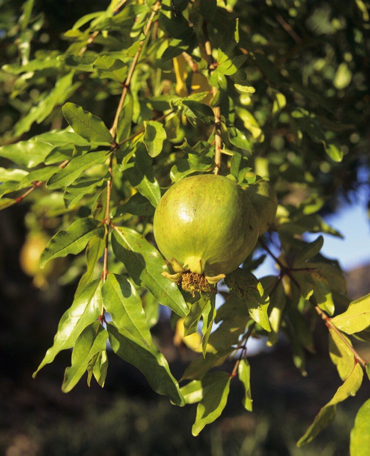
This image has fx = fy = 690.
the fruit stem seen at (215, 108) observed depth	51.4 cm
the green leaf seen at (74, 321) observed depth	47.6 cm
the green pomegranate seen at (204, 229) observed depth	42.6 cm
point (75, 325) observed depth	47.3 cm
point (205, 390) observed depth	53.0 cm
point (79, 150) observed depth	50.3 cm
point (198, 231) distance to camera	42.7 cm
